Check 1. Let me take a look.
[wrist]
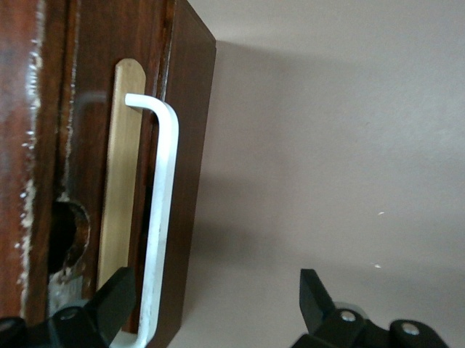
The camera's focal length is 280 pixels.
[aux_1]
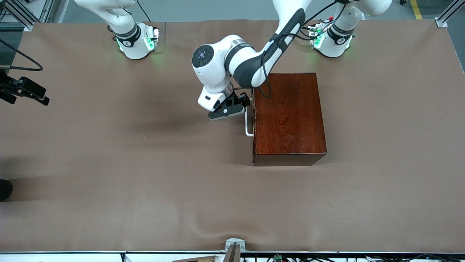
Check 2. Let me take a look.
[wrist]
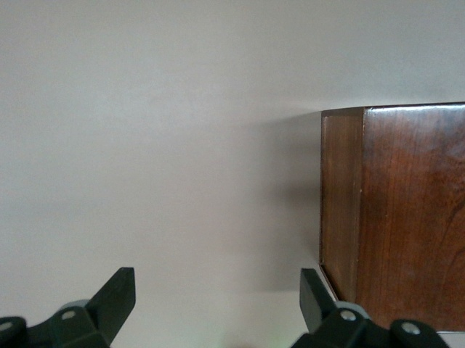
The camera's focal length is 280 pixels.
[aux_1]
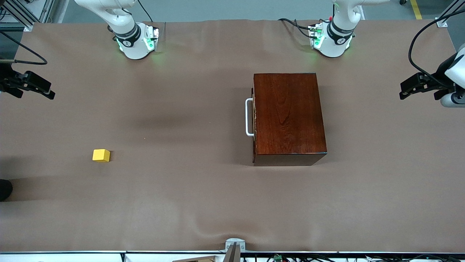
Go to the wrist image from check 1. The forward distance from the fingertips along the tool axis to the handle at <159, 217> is 1.0 centimeters.
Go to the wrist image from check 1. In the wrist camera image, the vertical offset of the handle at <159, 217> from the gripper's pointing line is 3.7 centimeters up.
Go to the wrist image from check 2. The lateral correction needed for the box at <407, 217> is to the right.
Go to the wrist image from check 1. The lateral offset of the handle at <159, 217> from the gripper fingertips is 3.5 centimeters to the left.
